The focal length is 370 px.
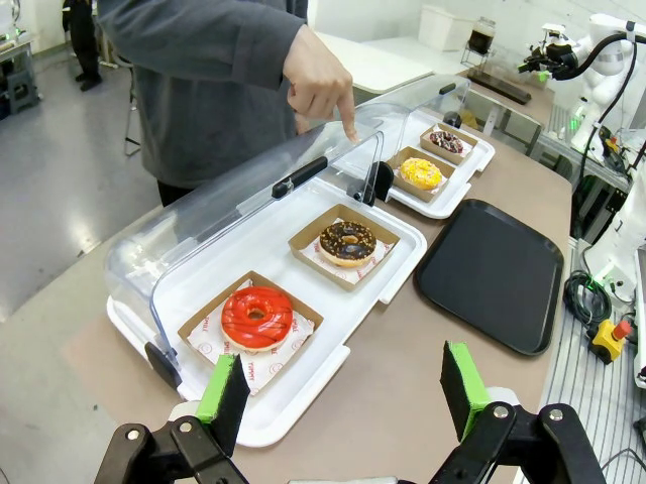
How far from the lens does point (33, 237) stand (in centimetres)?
153.3

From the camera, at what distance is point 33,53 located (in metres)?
3.26

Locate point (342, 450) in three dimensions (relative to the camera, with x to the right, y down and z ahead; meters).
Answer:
(0.023, 0.237, 0.382)

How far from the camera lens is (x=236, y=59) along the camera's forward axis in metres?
0.38

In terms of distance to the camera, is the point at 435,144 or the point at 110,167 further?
the point at 110,167

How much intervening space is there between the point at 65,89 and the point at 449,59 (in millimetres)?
3606

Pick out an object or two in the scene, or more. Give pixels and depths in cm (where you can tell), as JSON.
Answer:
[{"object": "clear lid", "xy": [207, 233]}, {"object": "tray", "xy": [489, 272], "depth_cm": 61.9}]

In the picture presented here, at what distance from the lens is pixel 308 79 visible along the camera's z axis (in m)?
0.38

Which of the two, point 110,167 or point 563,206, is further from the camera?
point 110,167

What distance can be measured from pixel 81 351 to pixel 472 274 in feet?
2.09

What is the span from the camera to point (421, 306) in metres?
0.55

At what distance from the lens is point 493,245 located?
0.68 meters

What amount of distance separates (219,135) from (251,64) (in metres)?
0.26

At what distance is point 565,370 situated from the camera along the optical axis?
639 mm

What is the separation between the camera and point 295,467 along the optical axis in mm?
361

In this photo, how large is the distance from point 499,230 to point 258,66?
0.58m

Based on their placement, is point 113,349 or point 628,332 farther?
point 628,332

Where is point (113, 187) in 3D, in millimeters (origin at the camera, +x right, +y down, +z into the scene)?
(-1228, -355, 1889)
